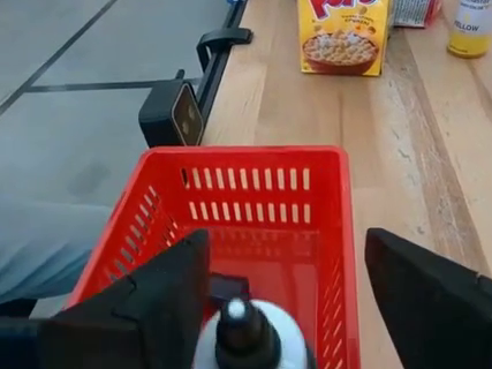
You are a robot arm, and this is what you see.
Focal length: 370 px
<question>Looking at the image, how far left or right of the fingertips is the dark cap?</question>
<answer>1.1 centimetres left</answer>
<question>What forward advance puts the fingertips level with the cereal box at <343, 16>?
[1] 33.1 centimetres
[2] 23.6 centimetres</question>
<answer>[2] 23.6 centimetres</answer>
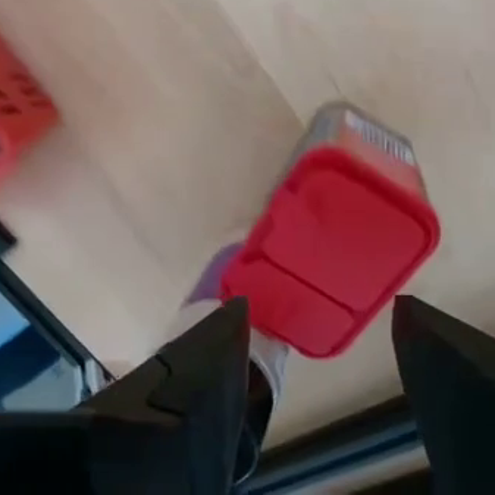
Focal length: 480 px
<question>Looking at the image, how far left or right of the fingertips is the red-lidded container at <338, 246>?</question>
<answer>0.8 centimetres right</answer>
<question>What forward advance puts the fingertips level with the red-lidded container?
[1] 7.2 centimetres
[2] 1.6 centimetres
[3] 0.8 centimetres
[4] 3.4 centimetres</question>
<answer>[4] 3.4 centimetres</answer>
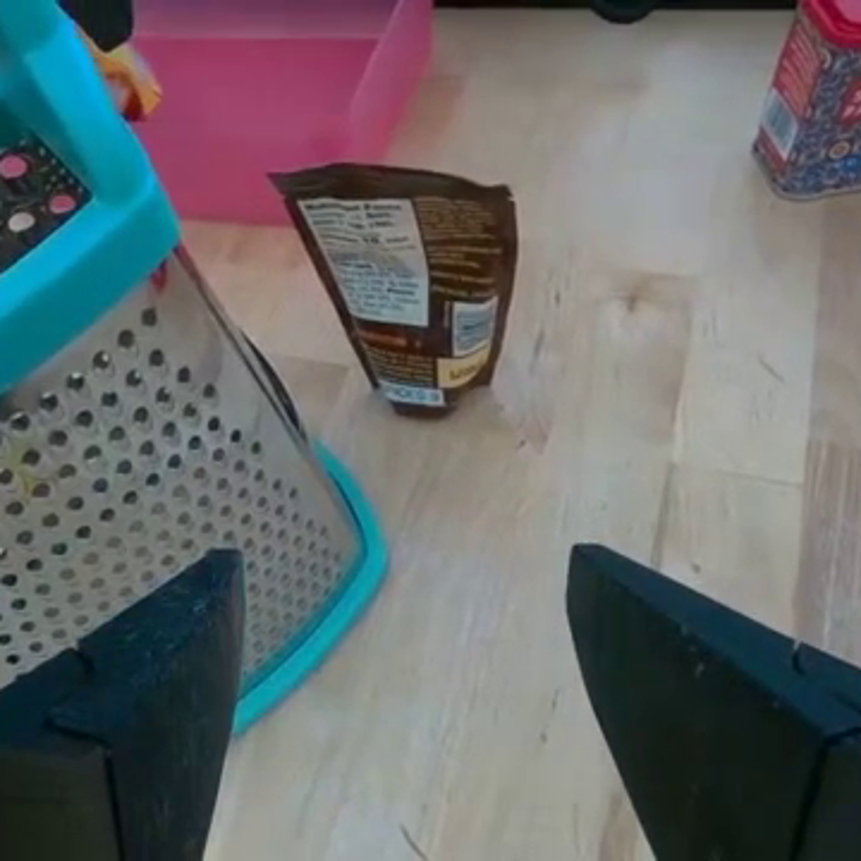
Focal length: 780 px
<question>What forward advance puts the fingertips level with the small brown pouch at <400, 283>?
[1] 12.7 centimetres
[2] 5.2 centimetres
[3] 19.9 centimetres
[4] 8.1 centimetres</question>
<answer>[3] 19.9 centimetres</answer>
